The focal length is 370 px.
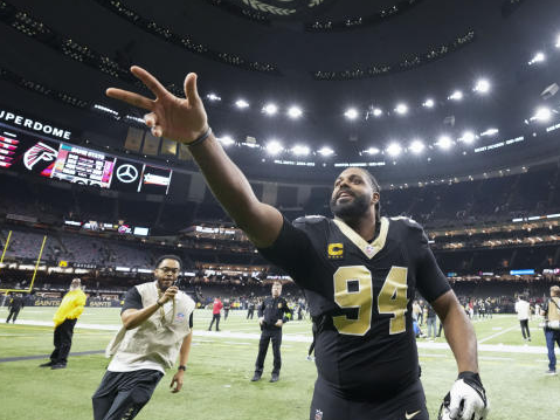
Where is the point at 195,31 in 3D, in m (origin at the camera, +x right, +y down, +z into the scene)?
(-4.52, -11.09, 24.24)

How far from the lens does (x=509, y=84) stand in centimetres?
2541

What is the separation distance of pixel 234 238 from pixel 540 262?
144 feet

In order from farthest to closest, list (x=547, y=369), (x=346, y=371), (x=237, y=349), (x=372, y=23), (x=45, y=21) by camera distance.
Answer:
(x=45, y=21) > (x=372, y=23) > (x=237, y=349) > (x=547, y=369) > (x=346, y=371)

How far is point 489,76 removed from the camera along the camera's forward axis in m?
24.1

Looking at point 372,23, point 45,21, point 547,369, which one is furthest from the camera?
point 45,21

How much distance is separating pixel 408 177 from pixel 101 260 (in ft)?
134

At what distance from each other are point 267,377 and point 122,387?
5714mm

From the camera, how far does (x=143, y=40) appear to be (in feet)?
86.3

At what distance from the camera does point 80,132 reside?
1858 inches

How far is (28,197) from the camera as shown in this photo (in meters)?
55.5

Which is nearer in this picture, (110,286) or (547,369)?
(547,369)

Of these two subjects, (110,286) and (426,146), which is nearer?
(426,146)

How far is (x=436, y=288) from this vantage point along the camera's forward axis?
2.06m

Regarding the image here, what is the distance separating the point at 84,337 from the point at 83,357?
18.6ft

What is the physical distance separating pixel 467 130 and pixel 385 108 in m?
11.9

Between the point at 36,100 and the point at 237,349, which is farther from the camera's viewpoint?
the point at 36,100

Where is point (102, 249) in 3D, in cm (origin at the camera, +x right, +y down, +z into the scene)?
(-1938, 417, 5416)

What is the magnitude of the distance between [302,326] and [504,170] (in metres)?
39.4

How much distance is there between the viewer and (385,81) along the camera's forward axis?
26.7 metres

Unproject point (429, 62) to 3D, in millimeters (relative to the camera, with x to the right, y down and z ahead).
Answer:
(10526, -10353, 23263)

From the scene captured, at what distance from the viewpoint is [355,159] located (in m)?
51.0

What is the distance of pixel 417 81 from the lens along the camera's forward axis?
2626cm
